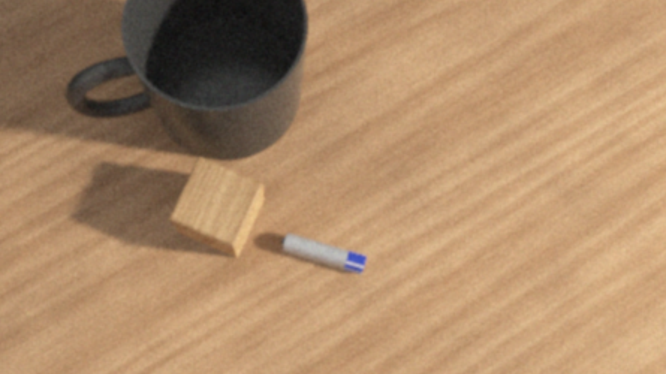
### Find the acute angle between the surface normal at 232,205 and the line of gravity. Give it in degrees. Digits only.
0

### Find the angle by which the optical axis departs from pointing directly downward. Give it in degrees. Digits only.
17

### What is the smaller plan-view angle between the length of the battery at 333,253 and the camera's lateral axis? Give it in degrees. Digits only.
15

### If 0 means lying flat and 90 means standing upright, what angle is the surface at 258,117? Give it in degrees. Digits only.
90

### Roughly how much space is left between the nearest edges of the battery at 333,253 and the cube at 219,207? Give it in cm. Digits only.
1.9

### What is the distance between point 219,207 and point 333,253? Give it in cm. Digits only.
6.6

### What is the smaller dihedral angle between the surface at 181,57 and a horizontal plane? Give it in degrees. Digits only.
0

